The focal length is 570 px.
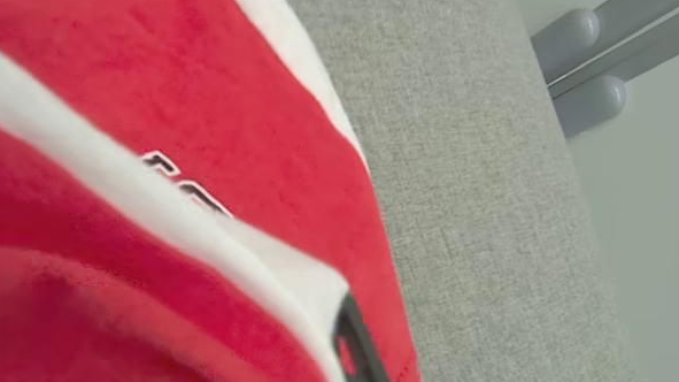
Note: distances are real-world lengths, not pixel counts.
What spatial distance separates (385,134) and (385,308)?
0.201 ft

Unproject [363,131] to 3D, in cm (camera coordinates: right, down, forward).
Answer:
(0.7, -1.8, 17.9)

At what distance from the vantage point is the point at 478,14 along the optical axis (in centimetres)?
24.2

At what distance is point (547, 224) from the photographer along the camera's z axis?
226mm

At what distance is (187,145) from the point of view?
13.1cm

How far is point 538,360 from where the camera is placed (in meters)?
0.197

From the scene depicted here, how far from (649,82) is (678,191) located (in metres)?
0.097

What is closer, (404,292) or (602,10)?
(404,292)

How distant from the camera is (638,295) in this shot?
1.817 ft

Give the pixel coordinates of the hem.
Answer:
(326,368)

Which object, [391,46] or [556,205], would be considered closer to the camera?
[391,46]

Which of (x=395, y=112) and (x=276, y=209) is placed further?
(x=395, y=112)

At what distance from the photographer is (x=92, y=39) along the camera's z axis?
0.414 ft

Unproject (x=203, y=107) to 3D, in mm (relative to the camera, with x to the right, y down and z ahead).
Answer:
(-32, -20, 136)

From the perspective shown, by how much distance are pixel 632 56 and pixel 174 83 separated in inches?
19.74

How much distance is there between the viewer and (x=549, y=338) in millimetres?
205

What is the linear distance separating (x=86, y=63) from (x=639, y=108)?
20.52 inches

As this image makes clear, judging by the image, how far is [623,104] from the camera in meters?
0.543
